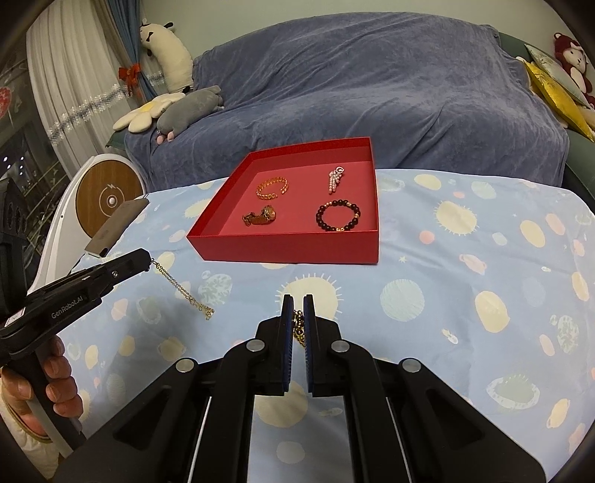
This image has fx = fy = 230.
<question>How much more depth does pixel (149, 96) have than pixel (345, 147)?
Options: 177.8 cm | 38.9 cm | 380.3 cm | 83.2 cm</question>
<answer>83.2 cm</answer>
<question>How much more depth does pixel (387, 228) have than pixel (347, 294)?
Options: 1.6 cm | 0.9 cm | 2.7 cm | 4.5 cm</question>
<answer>4.5 cm</answer>
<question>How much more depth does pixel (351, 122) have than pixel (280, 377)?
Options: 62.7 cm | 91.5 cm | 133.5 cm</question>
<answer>62.7 cm</answer>
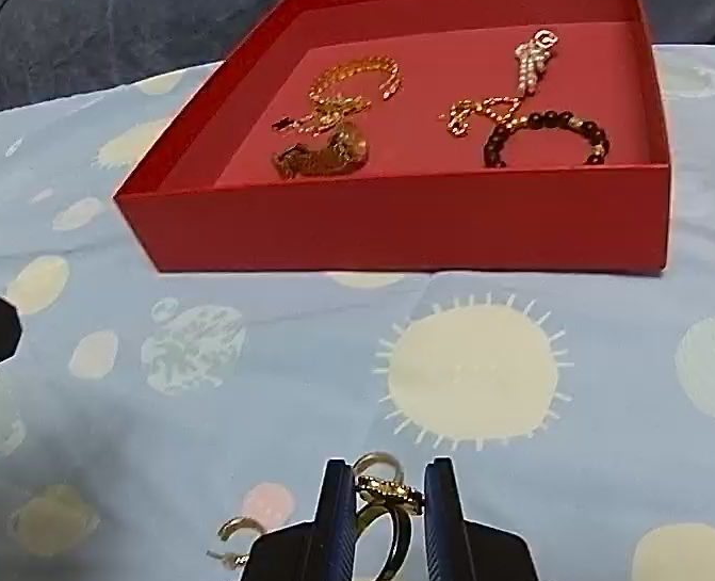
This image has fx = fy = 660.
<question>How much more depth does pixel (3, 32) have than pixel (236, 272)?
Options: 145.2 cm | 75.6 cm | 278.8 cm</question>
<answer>75.6 cm</answer>
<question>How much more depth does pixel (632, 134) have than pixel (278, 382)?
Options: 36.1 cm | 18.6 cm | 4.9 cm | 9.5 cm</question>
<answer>4.9 cm</answer>
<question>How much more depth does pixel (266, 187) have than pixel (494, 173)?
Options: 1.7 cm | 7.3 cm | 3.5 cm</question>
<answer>3.5 cm</answer>
